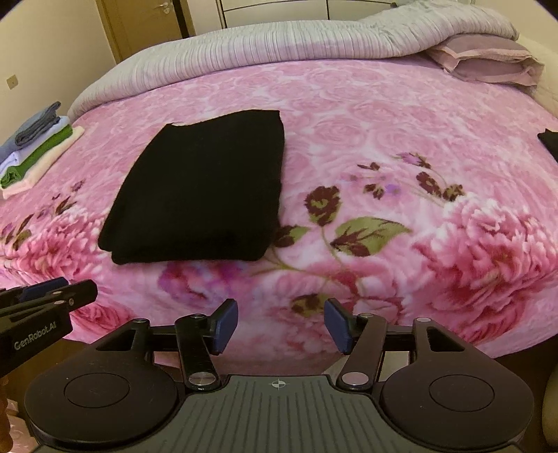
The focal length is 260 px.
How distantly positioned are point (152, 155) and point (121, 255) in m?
0.159

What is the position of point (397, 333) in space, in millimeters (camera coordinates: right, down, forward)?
(44, 33, 85)

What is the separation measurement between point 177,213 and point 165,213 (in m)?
0.015

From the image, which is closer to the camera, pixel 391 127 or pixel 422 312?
pixel 422 312

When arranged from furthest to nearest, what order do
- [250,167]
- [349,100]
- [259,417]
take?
[349,100] > [250,167] > [259,417]

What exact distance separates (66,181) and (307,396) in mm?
670

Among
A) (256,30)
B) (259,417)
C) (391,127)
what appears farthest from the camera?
(256,30)

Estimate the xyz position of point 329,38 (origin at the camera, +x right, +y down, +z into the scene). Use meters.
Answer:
(0.173, -0.686, 0.668)

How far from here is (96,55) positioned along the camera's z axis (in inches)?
58.17

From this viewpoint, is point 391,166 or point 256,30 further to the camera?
point 256,30

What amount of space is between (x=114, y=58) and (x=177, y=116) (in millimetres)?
2277

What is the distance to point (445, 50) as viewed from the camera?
0.576 meters

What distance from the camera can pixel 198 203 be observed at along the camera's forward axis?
0.889ft

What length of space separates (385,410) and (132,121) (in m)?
0.829

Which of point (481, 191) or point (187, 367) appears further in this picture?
point (481, 191)

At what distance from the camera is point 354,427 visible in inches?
1.65

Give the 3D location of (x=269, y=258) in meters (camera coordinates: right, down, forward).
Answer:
(-0.008, 0.015, 0.258)

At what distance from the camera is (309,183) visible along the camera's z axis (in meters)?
0.314

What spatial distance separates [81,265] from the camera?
285 millimetres

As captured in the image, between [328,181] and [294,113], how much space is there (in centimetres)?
24.0

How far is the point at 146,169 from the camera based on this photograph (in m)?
0.315

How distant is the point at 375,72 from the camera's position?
2.026 ft

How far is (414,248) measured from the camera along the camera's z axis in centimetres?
24.0
